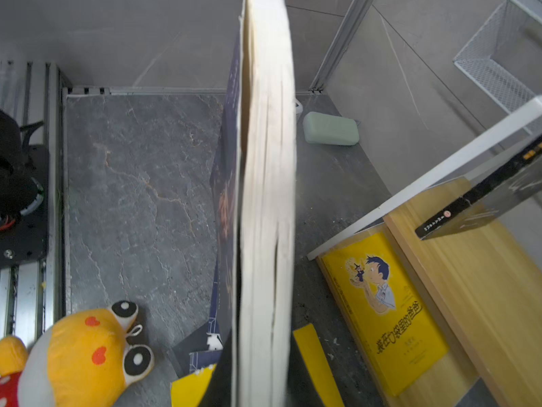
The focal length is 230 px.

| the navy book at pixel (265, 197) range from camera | 2.6 in |
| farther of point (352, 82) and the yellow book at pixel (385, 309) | Point (352, 82) |
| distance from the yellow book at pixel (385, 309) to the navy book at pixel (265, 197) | 16.8 in |
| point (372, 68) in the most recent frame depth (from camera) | 25.6 in |
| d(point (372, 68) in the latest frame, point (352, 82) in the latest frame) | 2.8 in |
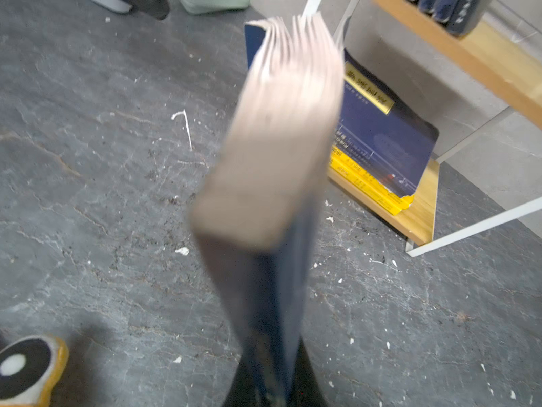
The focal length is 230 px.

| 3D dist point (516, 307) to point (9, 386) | 24.0 in |
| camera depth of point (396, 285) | 12.3 in |
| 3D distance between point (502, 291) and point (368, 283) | 11.0 in |
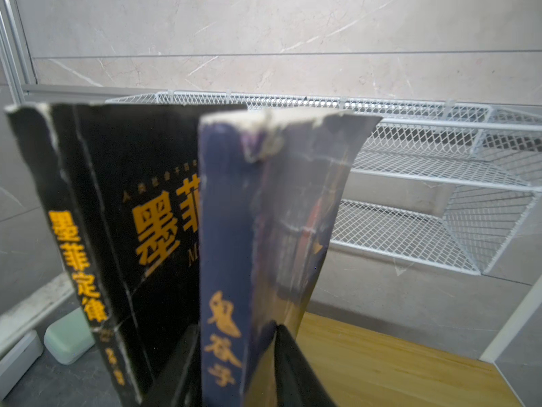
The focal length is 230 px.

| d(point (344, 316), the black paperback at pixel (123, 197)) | 18.1 in |
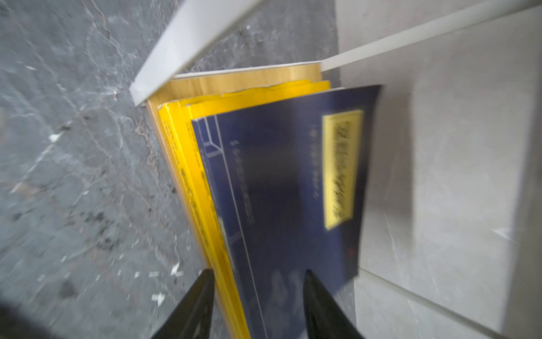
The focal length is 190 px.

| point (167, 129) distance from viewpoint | 4.7 in |
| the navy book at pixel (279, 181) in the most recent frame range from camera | 4.8 in |
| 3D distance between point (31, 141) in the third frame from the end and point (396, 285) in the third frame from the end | 18.1 in |
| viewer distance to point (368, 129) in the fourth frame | 6.0 in |
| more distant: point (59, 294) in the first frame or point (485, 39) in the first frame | Point (485, 39) in the first frame |
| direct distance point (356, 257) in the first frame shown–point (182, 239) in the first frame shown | 12.7 in |
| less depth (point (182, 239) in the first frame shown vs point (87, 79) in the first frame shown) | Point (182, 239) in the first frame shown |
